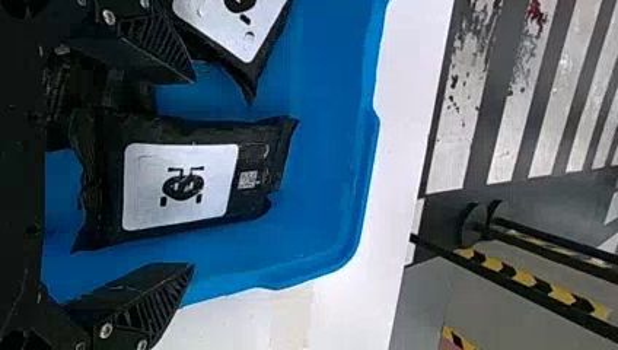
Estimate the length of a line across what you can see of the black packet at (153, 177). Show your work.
Actual span ≈ 12.9 cm
Edges: (82, 180), (283, 172)
Span in pixels = √((283 − 82)² + (180 − 172)²) = 201 px
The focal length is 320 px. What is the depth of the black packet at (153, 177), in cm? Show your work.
Distance from the camera = focal length × actual span / span in pixels = 320 × 12.9 / 201 = 20.5 cm
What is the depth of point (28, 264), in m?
0.086
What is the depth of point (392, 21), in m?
0.311
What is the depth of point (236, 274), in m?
0.198
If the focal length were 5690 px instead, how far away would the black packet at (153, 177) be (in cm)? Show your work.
Distance from the camera = focal length × actual span / span in pixels = 5690 × 12.9 / 201 = 365.2 cm
